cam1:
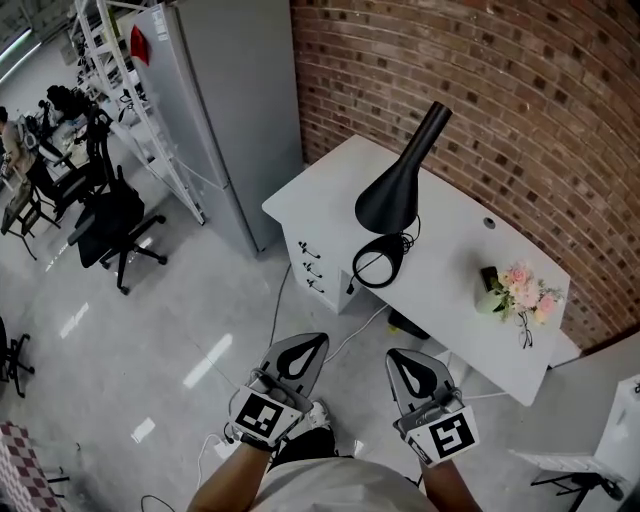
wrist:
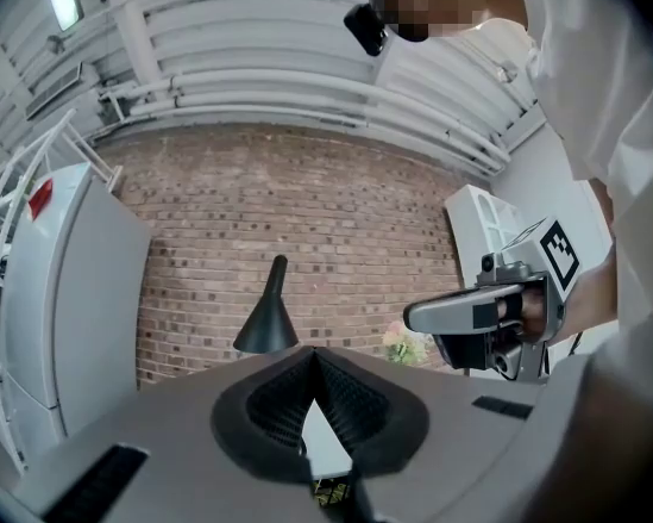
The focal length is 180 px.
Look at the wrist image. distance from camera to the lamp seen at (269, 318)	0.37 m
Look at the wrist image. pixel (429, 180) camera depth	1.51 m
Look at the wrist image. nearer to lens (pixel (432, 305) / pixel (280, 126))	pixel (432, 305)
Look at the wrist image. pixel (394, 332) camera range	0.47 m
